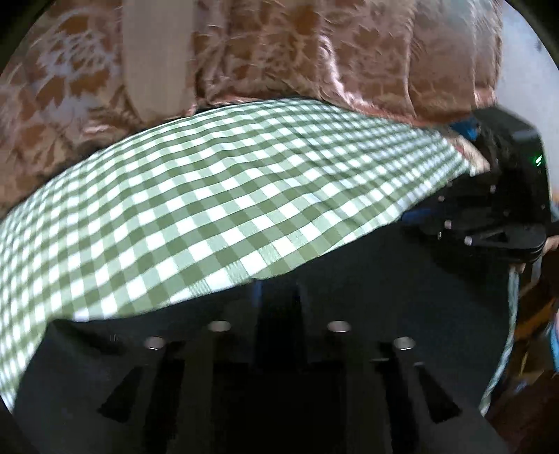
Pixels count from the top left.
### how far past the surface at (306, 266) is the surface at (307, 132), depth-wise
(Unit: cm) Roughly is fine.
The surface at (307, 132) sits 13 cm further back.

### Need to know how much deeper the surface at (298, 48) is than the surface at (421, 282). (Unit: cm) Roughly is fine.
Roughly 9 cm farther from the camera.

### Can you measure the surface at (195, 86) to the surface at (298, 48)? (Unit: cm) Roughly is fine.
Somewhere around 18 cm.

### For the surface at (195, 86) and the surface at (368, 109), which is farther from the camera?
Probably the surface at (368, 109).

